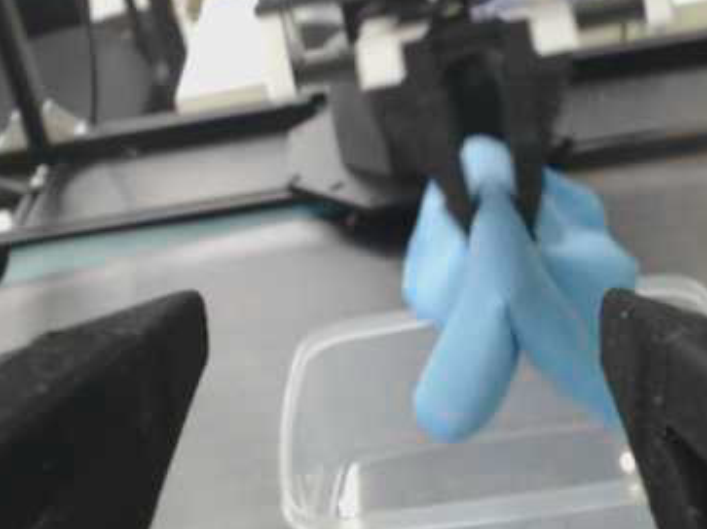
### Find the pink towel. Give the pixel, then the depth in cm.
I can't spot any pink towel.

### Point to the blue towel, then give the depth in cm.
503,302, 39.1 centimeters

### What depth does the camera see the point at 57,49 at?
around 175.9 centimeters

